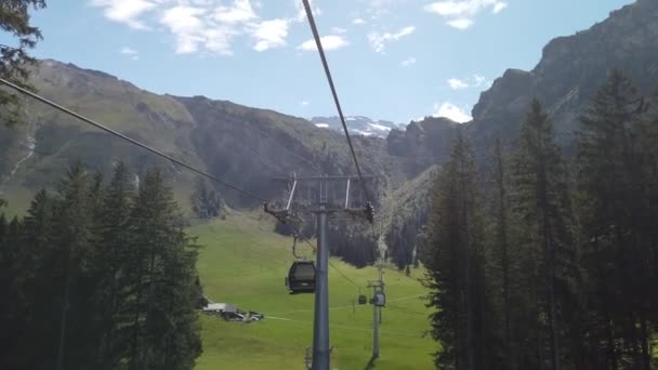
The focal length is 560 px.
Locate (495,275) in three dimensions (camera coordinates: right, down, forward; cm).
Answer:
(1060, 576, 3553)

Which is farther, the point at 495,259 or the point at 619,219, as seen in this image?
the point at 495,259

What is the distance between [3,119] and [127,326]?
990 inches

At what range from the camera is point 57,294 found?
129ft

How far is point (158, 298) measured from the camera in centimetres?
3841

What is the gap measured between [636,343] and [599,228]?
589 centimetres

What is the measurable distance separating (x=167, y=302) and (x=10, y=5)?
2576cm

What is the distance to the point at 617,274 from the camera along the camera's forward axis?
2795 cm

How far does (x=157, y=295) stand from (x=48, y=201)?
13.8 m

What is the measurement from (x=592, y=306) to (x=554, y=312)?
1899 millimetres

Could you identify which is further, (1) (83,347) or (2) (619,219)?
(1) (83,347)

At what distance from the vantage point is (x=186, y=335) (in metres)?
39.8

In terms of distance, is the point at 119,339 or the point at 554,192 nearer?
the point at 554,192

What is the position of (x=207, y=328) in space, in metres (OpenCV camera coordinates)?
(-15.04, 17.71, 68.81)

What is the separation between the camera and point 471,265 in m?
36.0

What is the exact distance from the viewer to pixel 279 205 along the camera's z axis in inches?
898

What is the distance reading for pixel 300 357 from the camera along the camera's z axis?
58125 millimetres

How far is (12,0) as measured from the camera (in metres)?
16.6

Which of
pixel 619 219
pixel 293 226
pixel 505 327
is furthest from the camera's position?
pixel 505 327

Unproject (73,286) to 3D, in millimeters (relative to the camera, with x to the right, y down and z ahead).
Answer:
(-18236, 7210, 39688)

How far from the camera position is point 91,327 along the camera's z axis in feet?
130

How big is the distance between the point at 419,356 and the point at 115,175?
34.0m

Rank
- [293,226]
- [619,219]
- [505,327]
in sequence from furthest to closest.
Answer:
1. [505,327]
2. [619,219]
3. [293,226]
